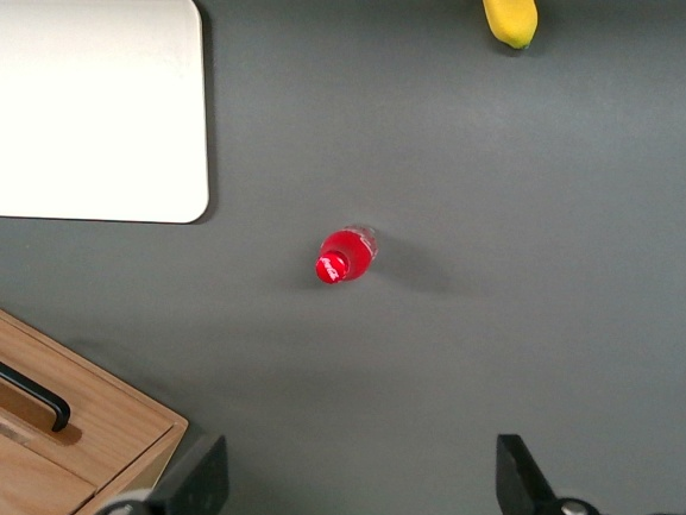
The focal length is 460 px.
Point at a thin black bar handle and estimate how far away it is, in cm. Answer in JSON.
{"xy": [12, 375], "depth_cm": 50.3}
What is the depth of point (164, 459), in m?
0.617
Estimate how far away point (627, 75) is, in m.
0.518
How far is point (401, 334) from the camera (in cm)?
59.9
